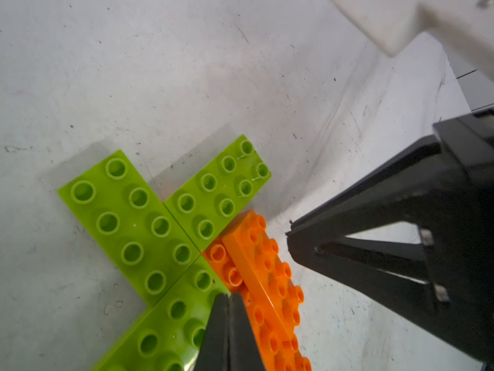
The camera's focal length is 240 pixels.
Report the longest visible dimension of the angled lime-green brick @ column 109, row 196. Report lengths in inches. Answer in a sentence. That's around 2.3 inches.
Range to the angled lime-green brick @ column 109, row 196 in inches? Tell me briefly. Looks like 4.1 inches.
